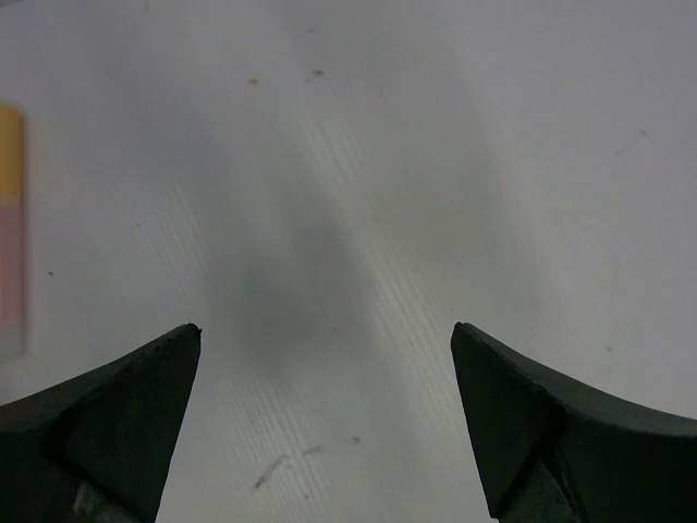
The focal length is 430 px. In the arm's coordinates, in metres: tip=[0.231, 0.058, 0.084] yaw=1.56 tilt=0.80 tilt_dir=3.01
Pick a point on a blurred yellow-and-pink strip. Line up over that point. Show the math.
Blurred yellow-and-pink strip: pixel (9, 218)
Going straight down, the gripper lands at: (321, 304)
Offset right in the image ~ -0.147 m
Offset up in the image ~ 0.043 m
Image right, in the arm's axes = (cos(yaw), sin(yaw)) = (cos(1.56), sin(1.56)) = (0.011, 1.000)
Image up, in the arm's axes = (-sin(yaw), cos(yaw)) = (-1.000, 0.011)
Move = offset right * image right + offset up * image up = -0.147 * (0.011, 1.000) + 0.043 * (-1.000, 0.011) = (-0.045, -0.147) m
New position = tip + move = (0.231, 0.058) + (-0.045, -0.147) = (0.186, -0.089) m
Distance to move = sqrt((-0.045)**2 + (-0.147)**2) = 0.154 m
Lined up to begin with (within 0.02 m)? 0.154 >= 0.02, so no
